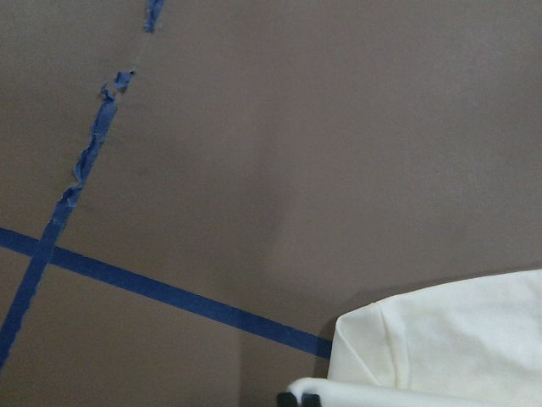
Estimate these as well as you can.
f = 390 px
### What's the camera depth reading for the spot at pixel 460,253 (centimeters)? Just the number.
23.5

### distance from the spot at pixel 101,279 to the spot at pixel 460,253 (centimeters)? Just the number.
20.7

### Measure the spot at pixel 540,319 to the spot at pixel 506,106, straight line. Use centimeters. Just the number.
13.3

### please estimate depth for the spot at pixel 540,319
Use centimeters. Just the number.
23.2

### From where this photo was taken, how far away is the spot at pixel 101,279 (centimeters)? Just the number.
21.7

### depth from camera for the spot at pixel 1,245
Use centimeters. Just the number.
21.5

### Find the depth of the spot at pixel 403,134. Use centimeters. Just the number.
24.5

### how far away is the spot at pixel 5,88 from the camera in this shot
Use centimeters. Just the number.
23.0

